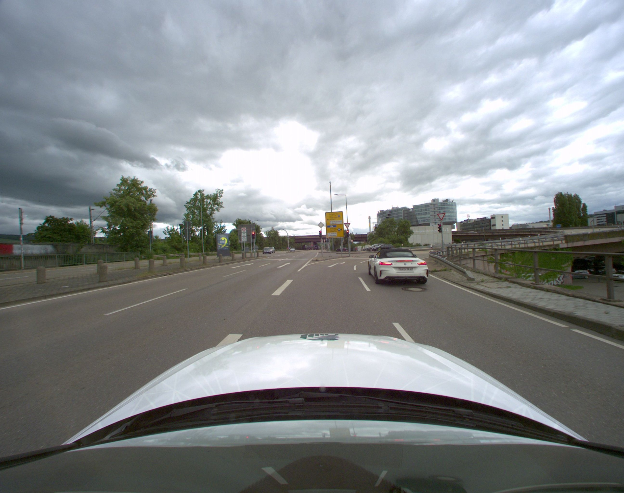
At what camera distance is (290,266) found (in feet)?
55.3

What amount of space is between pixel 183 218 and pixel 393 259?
156 feet

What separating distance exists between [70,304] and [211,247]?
4765cm

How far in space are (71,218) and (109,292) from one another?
147 feet

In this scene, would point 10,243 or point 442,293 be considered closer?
point 442,293

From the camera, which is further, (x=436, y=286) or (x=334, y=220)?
(x=334, y=220)

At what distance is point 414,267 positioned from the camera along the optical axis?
293 inches

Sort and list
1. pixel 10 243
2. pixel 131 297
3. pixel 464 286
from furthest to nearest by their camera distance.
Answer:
pixel 10 243, pixel 464 286, pixel 131 297

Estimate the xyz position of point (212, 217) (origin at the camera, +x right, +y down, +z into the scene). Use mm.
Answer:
(-21539, -5723, 48466)

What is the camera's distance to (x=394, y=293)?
7212mm

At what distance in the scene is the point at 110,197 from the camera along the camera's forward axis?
92.9 ft

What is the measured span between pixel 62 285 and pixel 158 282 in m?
3.18

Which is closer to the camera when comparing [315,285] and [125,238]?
[315,285]

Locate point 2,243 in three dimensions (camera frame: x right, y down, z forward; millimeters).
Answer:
(-28483, -132, 21197)

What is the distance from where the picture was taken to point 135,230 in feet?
93.0

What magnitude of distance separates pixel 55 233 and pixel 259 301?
49.2m

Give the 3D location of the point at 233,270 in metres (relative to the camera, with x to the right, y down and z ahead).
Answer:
(-5.04, 1.54, 14.19)

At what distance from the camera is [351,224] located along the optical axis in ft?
97.9

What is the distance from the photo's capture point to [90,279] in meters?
10.5

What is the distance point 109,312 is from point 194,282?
4314mm

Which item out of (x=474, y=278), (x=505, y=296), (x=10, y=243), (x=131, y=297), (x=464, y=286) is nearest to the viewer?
(x=505, y=296)

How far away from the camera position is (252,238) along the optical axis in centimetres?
3109

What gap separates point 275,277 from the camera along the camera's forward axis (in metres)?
10.7
